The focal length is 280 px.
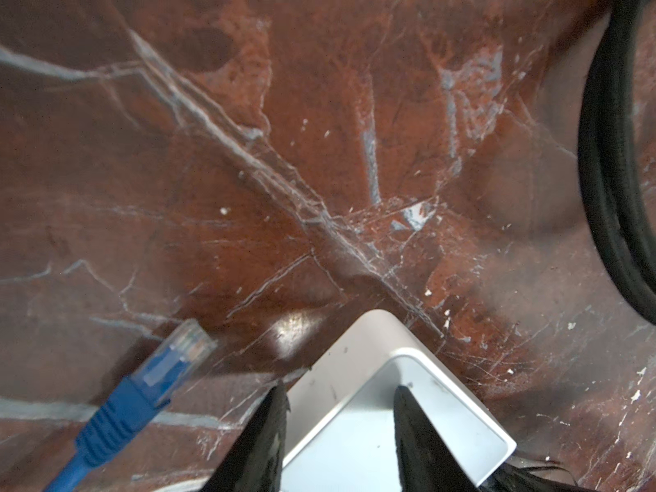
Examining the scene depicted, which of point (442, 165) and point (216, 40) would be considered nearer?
point (216, 40)

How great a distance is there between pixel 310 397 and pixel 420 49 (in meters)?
0.113

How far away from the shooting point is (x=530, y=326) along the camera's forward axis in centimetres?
13.8

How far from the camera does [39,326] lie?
0.082m

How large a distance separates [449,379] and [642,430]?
10.63 inches

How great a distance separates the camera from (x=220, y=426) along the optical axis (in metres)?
0.109

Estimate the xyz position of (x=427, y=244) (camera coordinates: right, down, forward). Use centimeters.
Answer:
(3.9, -0.1, 10.5)

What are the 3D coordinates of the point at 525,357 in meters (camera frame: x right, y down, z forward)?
(0.107, 0.057, 0.145)

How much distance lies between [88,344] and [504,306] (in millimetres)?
162

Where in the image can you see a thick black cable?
[612,170]

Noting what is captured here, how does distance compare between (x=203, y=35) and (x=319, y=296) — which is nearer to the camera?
(x=203, y=35)

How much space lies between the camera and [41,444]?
0.094 meters

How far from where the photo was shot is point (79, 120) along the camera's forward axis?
69mm

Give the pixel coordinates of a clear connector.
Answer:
[186, 345]

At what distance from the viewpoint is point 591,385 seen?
0.174m

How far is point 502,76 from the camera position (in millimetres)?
91

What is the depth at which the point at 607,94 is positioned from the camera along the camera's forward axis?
76 millimetres

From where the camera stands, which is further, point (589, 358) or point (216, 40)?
point (589, 358)

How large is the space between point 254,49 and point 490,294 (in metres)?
0.126
